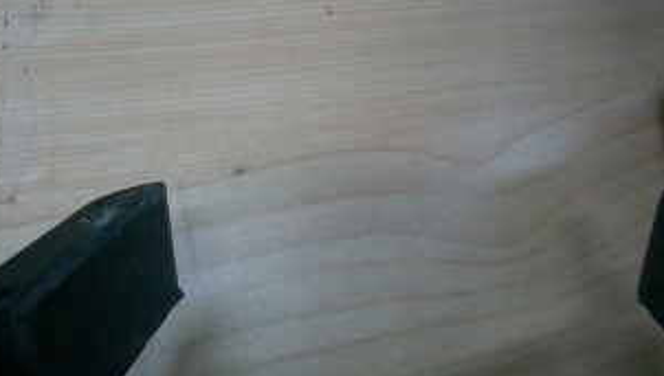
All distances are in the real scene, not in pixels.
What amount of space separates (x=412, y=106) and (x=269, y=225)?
0.06 metres

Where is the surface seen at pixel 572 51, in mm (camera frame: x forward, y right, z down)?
(162, 85, -48)

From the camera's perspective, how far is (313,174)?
0.13 metres

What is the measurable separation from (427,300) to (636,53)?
12.6cm

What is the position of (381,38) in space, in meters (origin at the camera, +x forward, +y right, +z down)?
(0.159, 0.017, -0.050)

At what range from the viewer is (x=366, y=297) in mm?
113

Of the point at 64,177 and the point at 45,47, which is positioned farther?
the point at 45,47

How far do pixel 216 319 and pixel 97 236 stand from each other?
0.04 meters

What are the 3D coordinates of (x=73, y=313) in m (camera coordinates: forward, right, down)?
(0.065, -0.034, 0.017)

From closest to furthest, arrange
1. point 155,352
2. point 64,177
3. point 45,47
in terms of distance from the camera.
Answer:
1. point 155,352
2. point 64,177
3. point 45,47

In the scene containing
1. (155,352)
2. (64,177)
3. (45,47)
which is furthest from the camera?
(45,47)

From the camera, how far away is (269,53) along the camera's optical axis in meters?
0.15

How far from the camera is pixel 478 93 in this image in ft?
0.49

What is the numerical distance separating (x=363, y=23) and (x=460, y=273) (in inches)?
3.62

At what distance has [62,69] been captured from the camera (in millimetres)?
143

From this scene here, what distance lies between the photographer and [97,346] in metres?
0.07

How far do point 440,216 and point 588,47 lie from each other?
94mm

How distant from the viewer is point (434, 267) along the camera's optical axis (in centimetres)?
11.8

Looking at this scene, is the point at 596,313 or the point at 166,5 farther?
the point at 166,5

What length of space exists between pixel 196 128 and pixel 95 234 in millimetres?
68

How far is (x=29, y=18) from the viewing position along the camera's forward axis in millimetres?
152

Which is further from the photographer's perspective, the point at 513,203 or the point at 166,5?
the point at 166,5

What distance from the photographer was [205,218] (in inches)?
4.75
